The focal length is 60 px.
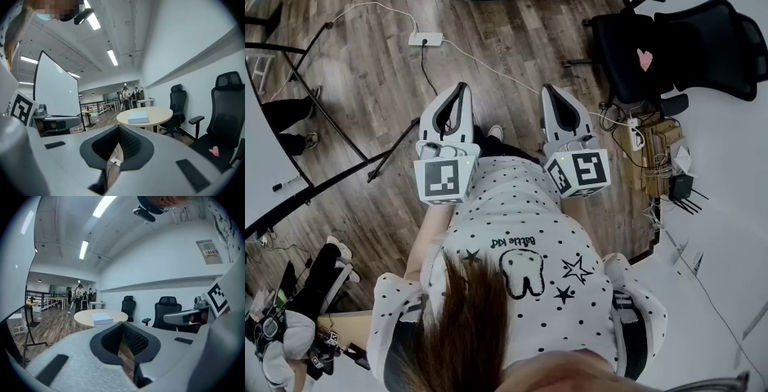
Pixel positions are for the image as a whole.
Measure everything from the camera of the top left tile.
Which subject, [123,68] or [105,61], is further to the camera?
[123,68]

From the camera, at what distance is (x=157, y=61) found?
1.594 metres

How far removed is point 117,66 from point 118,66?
9.0 centimetres

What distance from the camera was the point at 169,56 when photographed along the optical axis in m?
1.031

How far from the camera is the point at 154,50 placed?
5.008ft

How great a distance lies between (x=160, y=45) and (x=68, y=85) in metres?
2.353

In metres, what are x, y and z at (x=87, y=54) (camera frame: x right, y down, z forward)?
(-1.719, -2.156, 2.335)

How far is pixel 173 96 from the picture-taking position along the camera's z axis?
1242mm

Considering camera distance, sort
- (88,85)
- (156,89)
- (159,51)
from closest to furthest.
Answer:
(159,51)
(156,89)
(88,85)

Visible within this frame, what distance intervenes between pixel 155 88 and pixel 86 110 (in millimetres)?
3174

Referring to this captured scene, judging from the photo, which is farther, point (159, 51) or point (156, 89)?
point (156, 89)

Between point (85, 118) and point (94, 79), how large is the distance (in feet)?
9.902

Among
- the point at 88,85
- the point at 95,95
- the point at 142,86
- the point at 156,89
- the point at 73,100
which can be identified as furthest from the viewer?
the point at 95,95

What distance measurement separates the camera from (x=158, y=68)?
1.656 m

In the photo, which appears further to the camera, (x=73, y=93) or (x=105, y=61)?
(x=105, y=61)

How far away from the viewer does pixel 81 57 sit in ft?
7.616

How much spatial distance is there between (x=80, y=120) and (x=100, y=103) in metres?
5.419

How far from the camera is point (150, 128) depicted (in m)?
1.681

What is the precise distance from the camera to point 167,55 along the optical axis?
1060mm

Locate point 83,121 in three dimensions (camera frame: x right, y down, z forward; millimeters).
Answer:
(-1024, 630, 1384)

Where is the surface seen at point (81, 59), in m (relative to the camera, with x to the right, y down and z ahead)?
(-2.352, -2.226, 2.699)

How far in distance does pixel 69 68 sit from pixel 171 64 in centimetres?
534.4

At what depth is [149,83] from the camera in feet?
9.163
